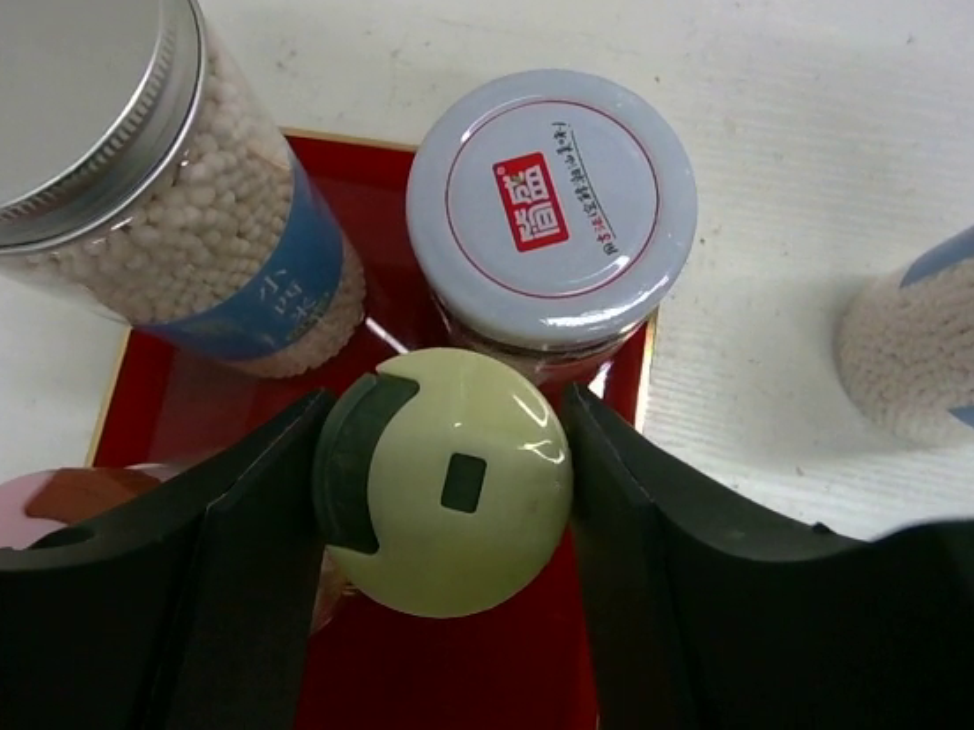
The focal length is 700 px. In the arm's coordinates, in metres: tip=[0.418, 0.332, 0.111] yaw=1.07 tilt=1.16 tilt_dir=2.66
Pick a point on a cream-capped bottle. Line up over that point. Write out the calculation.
Cream-capped bottle: pixel (452, 492)
Spot straight below the gripper: (449, 402)
Error right in the image ≈ 0.003 m
Error up in the image ≈ -0.020 m
Image right, in the arm's axes = (cos(yaw), sin(yaw)) = (cos(1.07), sin(1.07)) = (0.480, 0.877)
Image up, in the arm's axes = (-sin(yaw), cos(yaw)) = (-0.877, 0.480)
Move = error right · image right + error up · image up = 0.003 · (0.480, 0.877) + (-0.020) · (-0.877, 0.480) = (0.019, -0.007) m
Goal = tip + move = (0.418, 0.332) + (0.019, -0.007) = (0.437, 0.325) m
Length of the move = √(0.019² + (-0.007)²) = 0.02025 m
Lined up before the move (within 0.02 m)? 0.02025 ≥ 0.02, so no
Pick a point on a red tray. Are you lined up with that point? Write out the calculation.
Red tray: pixel (196, 404)
Spot straight below the gripper: (449, 402)
Error right in the image ≈ -0.094 m
Error up in the image ≈ 0.015 m
Image right, in the arm's axes = (cos(yaw), sin(yaw)) = (cos(1.07), sin(1.07)) = (0.480, 0.877)
Image up, in the arm's axes = (-sin(yaw), cos(yaw)) = (-0.877, 0.480)
Move = error right · image right + error up · image up = -0.094 · (0.480, 0.877) + 0.015 · (-0.877, 0.480) = (-0.058, -0.075) m
Goal = tip + move = (0.418, 0.332) + (-0.058, -0.075) = (0.360, 0.257) m
Length of the move = √((-0.058)² + (-0.075)²) = 0.095 m
Lined up (within 0.02 m)? 0.095 ≥ 0.02, so no
